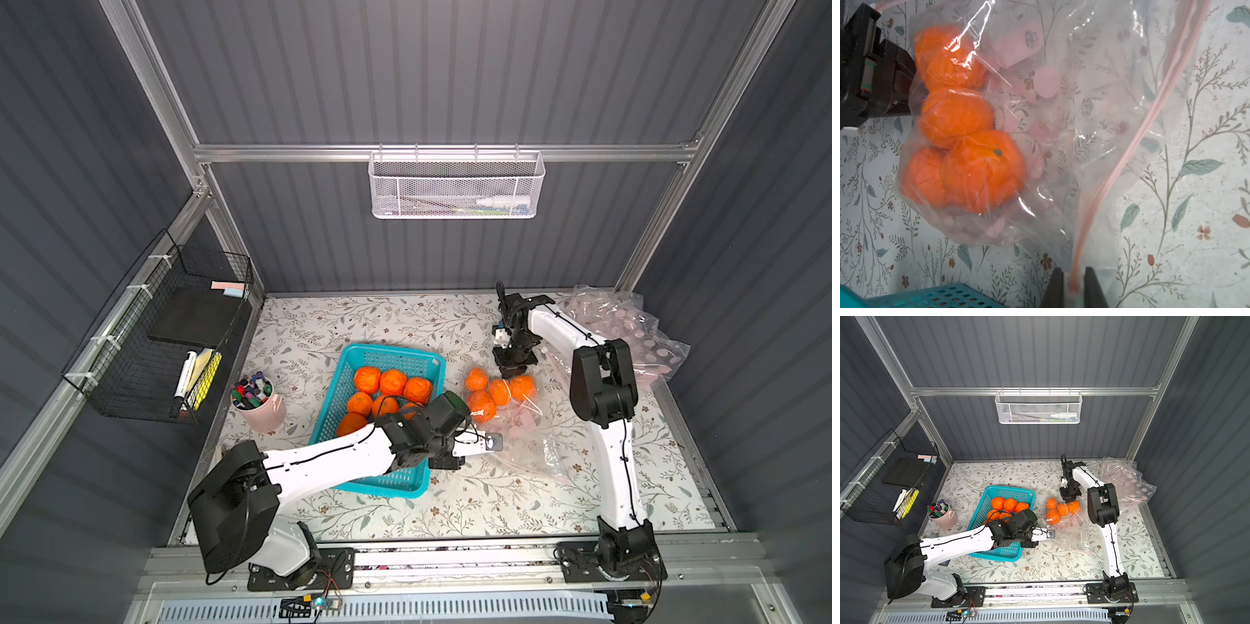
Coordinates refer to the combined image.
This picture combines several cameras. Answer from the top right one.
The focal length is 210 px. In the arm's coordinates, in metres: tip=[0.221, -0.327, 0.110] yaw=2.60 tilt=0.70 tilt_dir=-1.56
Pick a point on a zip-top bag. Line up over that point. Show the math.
Zip-top bag: pixel (1095, 104)
Where the gripper would land: (1117, 233)
Gap right in the picture ≈ -0.016 m
Gap up in the picture ≈ 0.110 m
Picture right, in the arm's axes = (cos(yaw), sin(yaw)) = (cos(2.60), sin(2.60)) = (-0.857, 0.516)
Picture up, in the arm's axes = (-sin(yaw), cos(yaw)) = (-0.516, -0.857)
Move = gap right × picture right + gap up × picture up = -0.016 × (-0.857, 0.516) + 0.110 × (-0.516, -0.857) = (-0.043, -0.103) m
New position = tip + move = (0.221, -0.327) + (-0.043, -0.103) = (0.178, -0.430) m
Distance to move = √((-0.043)² + (-0.103)²) = 0.112 m
Lined up before the move (within 0.02 m)? 0.112 ≥ 0.02, so no
